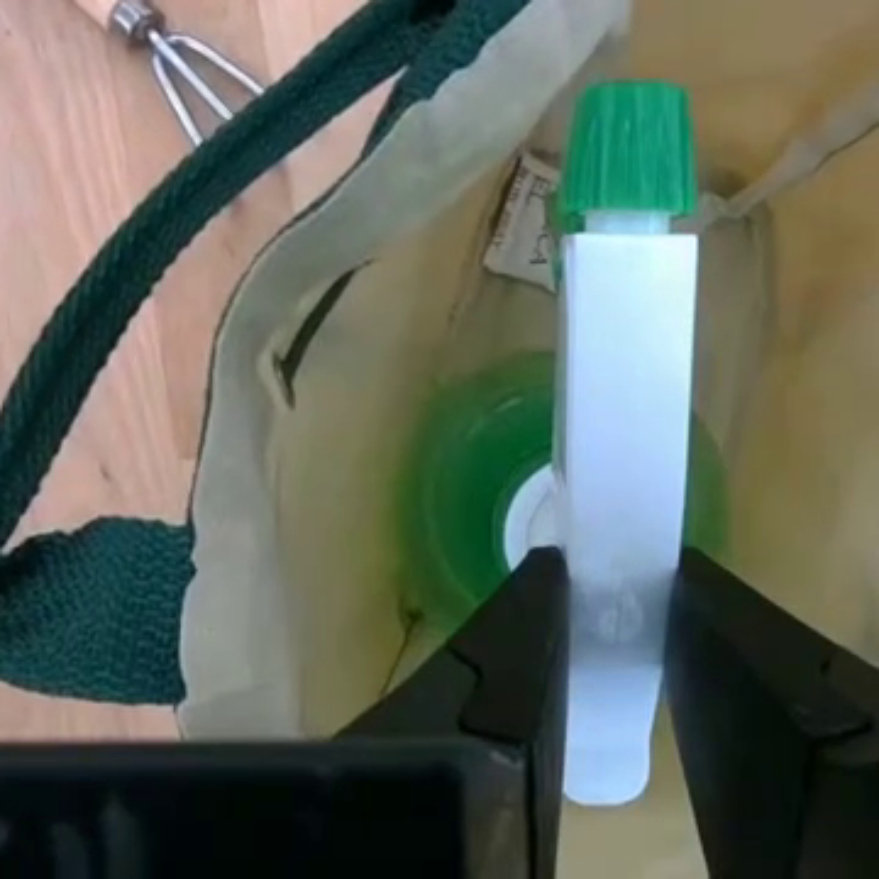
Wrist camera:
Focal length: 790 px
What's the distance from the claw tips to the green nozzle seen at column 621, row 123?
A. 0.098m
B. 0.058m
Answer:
B
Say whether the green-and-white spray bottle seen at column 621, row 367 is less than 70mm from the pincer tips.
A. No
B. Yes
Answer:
B
